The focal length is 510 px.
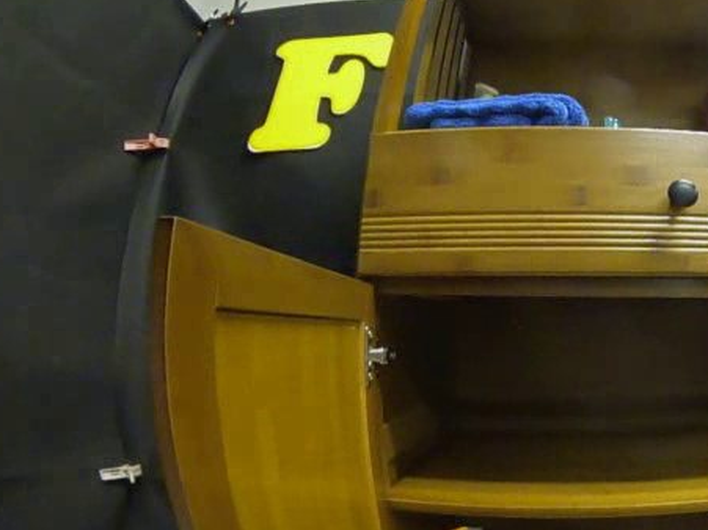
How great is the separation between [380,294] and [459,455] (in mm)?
272

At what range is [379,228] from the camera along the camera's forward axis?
453 millimetres

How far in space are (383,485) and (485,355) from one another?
13.58 inches

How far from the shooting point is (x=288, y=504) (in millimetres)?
253

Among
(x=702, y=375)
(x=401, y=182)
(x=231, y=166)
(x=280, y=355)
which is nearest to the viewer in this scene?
(x=280, y=355)

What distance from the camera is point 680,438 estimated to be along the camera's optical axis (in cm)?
51.1

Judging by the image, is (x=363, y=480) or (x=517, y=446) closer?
(x=363, y=480)

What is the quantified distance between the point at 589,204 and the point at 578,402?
41.1 cm

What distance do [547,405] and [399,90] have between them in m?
0.528

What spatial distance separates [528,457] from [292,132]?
0.820 metres

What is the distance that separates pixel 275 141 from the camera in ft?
3.372

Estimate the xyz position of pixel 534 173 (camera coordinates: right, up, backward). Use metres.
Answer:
(0.152, 0.093, -0.412)

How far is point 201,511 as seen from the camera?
181 mm

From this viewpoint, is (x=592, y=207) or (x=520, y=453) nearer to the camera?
(x=592, y=207)

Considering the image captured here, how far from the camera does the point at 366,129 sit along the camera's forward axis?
3.220ft

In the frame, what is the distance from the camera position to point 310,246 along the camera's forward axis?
3.160 feet

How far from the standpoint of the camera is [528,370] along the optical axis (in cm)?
68.6

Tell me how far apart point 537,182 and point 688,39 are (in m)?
0.632

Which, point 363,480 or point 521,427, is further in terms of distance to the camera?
point 521,427

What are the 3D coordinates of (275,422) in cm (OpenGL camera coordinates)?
(-4.9, -9.1, -26.1)

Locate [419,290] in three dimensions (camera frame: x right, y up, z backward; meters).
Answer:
(0.058, -0.025, -0.436)

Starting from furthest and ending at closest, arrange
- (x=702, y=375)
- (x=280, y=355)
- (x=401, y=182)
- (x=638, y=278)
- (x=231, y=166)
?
(x=231, y=166) → (x=702, y=375) → (x=401, y=182) → (x=638, y=278) → (x=280, y=355)

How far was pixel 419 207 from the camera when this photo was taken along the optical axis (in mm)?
443
